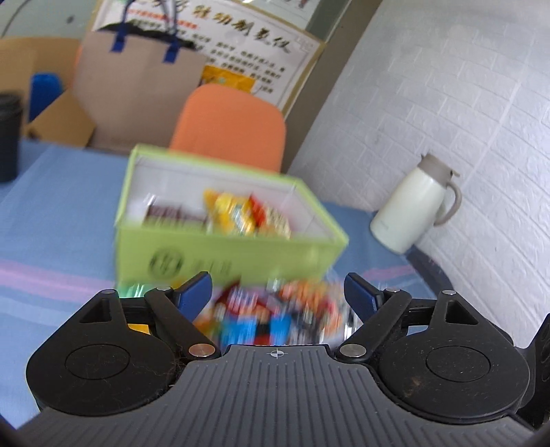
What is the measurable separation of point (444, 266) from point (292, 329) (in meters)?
0.543

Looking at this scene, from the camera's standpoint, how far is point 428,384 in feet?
0.143

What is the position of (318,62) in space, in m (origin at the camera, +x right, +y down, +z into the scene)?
(0.166, -0.689, 0.986)

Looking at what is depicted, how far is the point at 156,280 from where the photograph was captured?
240mm

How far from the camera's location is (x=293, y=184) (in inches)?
17.34

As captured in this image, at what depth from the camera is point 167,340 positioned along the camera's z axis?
0.070 metres

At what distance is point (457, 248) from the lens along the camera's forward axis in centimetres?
55.2

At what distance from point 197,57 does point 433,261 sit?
3.022 feet

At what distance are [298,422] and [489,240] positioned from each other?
0.672 meters

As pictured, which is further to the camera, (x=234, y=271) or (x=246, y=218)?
(x=246, y=218)

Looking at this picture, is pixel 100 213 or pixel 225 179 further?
pixel 225 179

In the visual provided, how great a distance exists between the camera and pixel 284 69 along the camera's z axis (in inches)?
38.30

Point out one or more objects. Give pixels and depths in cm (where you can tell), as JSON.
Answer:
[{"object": "blue tablecloth", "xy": [62, 220], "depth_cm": 23.7}, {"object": "brown paper bag", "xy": [138, 93], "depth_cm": 62.5}, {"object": "cream jug", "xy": [413, 210], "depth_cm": 56.4}, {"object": "white brick wall", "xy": [464, 103], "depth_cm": 54.9}, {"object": "orange chair", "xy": [234, 127], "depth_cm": 72.4}, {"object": "dark cup", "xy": [10, 134]}]

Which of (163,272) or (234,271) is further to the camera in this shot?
(234,271)

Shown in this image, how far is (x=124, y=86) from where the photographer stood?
1.936ft

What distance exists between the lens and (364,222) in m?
0.679

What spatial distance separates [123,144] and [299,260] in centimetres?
71.3

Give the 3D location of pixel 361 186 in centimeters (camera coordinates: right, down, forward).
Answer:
(28.6, -10.9, 87.8)
